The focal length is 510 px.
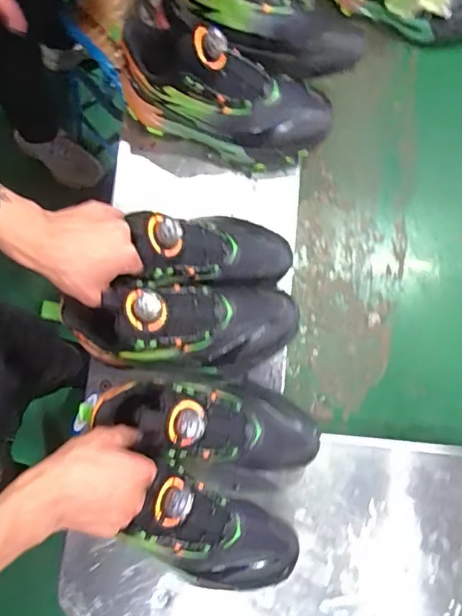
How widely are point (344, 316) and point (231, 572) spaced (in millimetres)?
341

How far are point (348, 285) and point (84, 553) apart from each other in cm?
46.0

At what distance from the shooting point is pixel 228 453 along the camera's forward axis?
0.51 meters

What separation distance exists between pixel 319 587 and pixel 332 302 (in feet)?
1.12

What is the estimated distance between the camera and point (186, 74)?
0.57 m

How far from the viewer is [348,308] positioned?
672 millimetres

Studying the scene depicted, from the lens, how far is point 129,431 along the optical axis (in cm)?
48.9

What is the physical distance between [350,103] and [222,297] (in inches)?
14.51

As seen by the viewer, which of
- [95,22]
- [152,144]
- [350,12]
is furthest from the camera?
[95,22]

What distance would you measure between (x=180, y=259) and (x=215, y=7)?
0.30 meters

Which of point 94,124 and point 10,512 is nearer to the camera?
point 10,512

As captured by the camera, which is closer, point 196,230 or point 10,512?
point 10,512

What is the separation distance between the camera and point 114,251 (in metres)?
0.48

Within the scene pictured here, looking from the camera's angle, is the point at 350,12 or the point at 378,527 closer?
the point at 378,527

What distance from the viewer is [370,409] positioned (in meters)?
0.63

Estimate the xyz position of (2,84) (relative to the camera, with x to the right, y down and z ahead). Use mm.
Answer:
(-587, -568, 1315)

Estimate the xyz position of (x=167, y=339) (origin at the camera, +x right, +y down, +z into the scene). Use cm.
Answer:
(-6.5, 3.3, 50.9)

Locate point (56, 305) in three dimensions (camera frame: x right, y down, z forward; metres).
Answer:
(-0.178, -0.001, 0.508)

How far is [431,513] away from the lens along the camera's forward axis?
0.57 metres

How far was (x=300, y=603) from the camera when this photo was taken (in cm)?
54.0

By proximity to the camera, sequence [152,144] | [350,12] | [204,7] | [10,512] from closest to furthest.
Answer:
[10,512], [204,7], [152,144], [350,12]

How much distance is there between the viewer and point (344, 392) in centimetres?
63.4

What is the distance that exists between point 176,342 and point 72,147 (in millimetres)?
1047
